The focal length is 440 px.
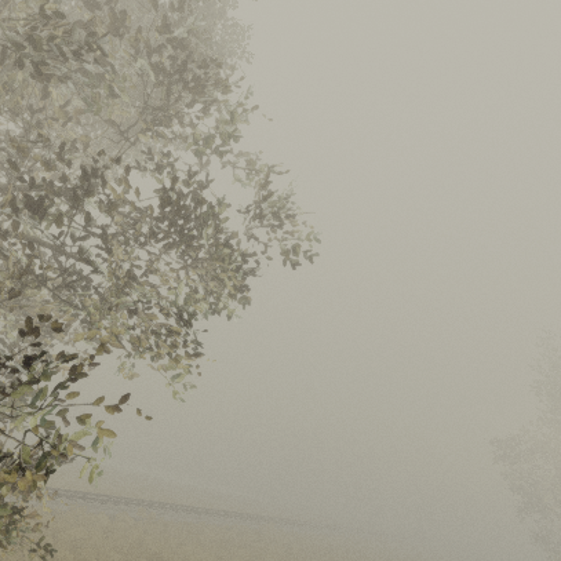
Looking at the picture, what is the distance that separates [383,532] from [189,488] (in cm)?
2752

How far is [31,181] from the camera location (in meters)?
5.91

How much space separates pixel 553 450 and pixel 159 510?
29.9 meters

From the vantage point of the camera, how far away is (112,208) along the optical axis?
6.22 metres

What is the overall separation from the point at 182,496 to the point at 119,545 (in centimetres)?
2464

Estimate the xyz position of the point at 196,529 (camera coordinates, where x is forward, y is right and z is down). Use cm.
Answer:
(2774, -559, 1575)

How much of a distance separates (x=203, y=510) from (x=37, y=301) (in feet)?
97.4

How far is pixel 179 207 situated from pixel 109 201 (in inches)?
43.6

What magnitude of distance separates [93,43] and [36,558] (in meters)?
16.3

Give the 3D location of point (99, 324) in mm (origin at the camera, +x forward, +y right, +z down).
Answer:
(6589, -2876, 685)

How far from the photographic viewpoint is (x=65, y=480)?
32.0 m

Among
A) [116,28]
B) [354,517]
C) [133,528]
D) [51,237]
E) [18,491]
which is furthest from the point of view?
[354,517]

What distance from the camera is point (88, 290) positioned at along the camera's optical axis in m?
8.09

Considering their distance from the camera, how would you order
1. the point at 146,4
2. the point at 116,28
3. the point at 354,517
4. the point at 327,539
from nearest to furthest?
1. the point at 116,28
2. the point at 146,4
3. the point at 327,539
4. the point at 354,517

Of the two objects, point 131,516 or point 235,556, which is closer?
point 235,556

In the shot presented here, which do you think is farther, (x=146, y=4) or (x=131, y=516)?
(x=131, y=516)

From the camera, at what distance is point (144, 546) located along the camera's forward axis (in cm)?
2036

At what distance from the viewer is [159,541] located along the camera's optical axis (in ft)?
72.8
